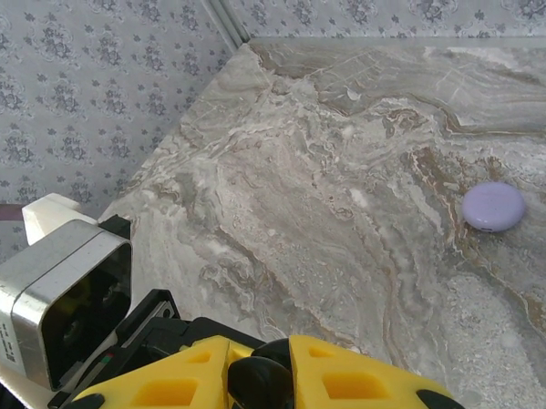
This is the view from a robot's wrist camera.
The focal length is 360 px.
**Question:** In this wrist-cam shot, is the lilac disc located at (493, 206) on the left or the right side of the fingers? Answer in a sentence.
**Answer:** To reach the lilac disc located at (493, 206), the hand has to go right.

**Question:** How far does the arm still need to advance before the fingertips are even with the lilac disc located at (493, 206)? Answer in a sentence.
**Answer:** The remaining forward travel before the fingers are even with the lilac disc located at (493, 206) is 226 millimeters.

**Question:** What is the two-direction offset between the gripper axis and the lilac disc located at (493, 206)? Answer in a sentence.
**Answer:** The sideways and vertical offset from the gripper's axis to the lilac disc located at (493, 206) is 217 millimeters to the right and 55 millimeters down.

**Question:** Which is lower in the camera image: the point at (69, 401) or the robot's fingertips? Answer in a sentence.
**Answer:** In the camera image, the point at (69, 401) appears lower than the robot's fingertips.

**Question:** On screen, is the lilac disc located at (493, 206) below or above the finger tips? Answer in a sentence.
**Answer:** The lilac disc located at (493, 206) appears above the finger tips in the picture.

